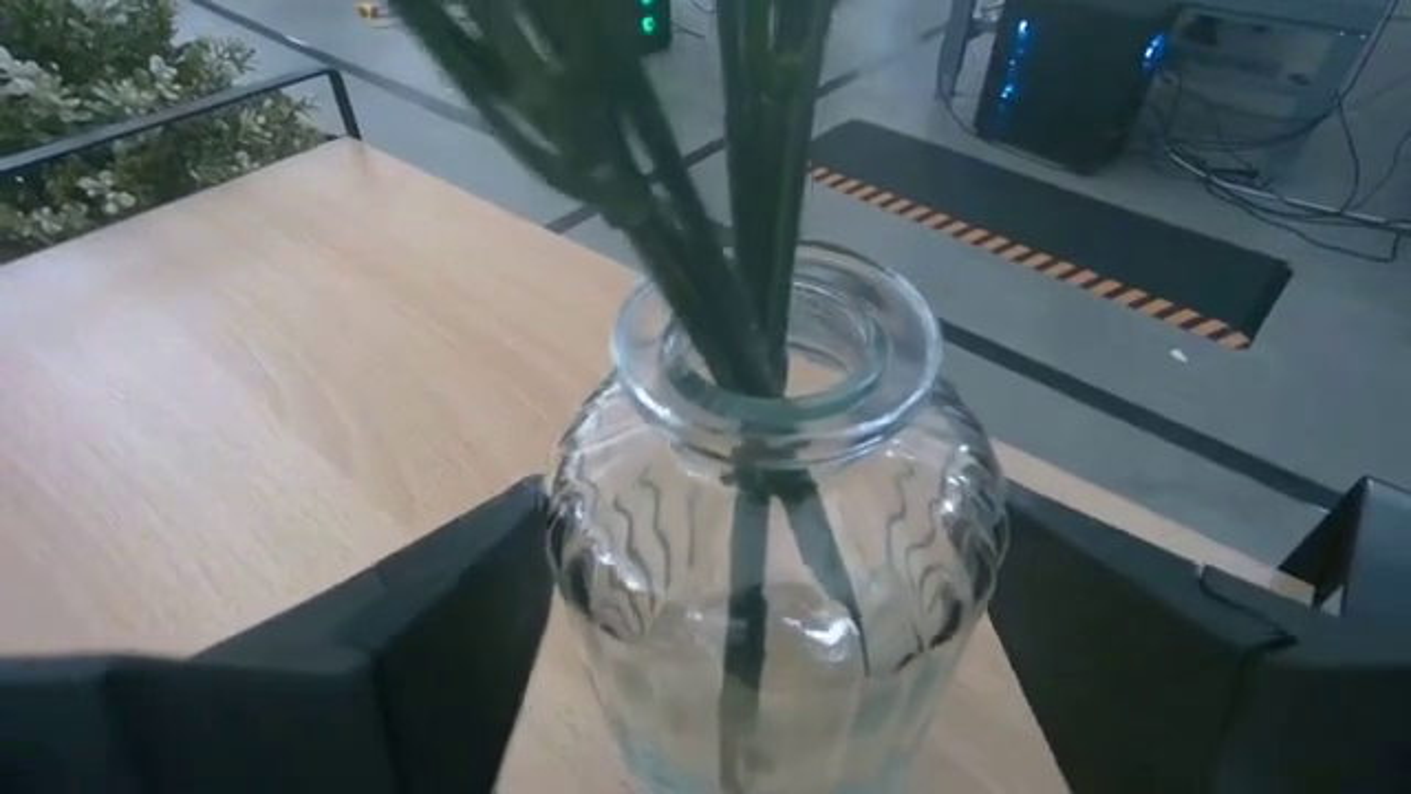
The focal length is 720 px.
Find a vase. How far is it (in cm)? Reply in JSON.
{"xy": [781, 530], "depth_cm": 8.3}
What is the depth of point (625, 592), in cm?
8.6
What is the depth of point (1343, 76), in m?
2.216
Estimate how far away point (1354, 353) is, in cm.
175.8
